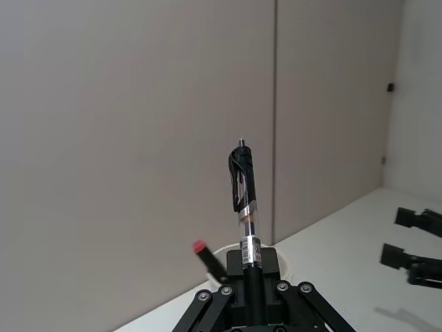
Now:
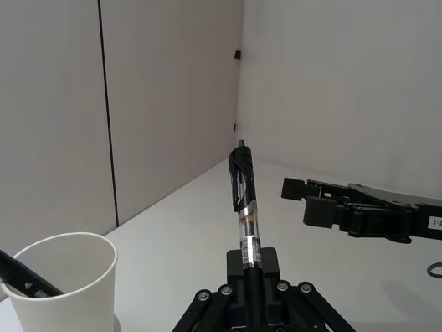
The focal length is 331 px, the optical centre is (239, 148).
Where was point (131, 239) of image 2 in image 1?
[285, 257]
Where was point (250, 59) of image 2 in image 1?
[403, 92]
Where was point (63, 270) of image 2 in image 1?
hidden
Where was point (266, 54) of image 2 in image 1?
[422, 87]
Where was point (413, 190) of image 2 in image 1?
out of view
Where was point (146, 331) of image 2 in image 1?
out of view
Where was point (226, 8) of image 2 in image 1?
[380, 44]
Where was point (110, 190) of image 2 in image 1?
[269, 211]
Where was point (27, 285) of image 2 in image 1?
[222, 278]
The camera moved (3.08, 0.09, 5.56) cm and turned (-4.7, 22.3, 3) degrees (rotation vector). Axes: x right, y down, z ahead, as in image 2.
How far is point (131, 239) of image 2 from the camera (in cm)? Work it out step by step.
In image 1: (285, 257)
Lens distortion: small
Without the rotation = (285, 257) rotated by (4.7, -22.3, -3) degrees = (160, 230)
Parallax in x = 160 - 131 = 29 px
Pixels from centre = 160 - 239 = -79 px
Depth = (focal length * move right - pixels from centre * move ahead) / parallax = (331 * 3.08 - (-79) * 5.56) / 29 = (1019.48 - (-439.24)) / 29 = 1458.72 / 29 = 50.3 cm
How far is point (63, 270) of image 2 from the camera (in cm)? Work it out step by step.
In image 1: hidden, so can't triangulate
Depth ≈ 32.0 cm
